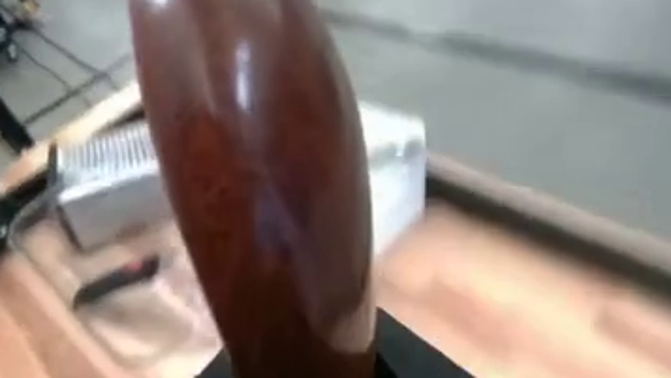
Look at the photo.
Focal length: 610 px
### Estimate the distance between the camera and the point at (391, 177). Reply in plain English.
Estimated at 0.51 m.

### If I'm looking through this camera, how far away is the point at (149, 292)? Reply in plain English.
I'd say 0.57 m.

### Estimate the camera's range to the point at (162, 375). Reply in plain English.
It's roughly 0.49 m from the lens.

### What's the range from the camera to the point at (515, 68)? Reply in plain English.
2.35 m or so.

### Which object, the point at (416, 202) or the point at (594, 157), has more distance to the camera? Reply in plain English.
The point at (594, 157) is the farther one.

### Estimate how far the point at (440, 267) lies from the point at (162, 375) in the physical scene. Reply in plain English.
My estimate is 0.25 m.

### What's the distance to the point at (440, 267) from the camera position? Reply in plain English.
0.52 m from the camera.

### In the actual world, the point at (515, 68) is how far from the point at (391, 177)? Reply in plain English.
That's roughly 1.99 m.

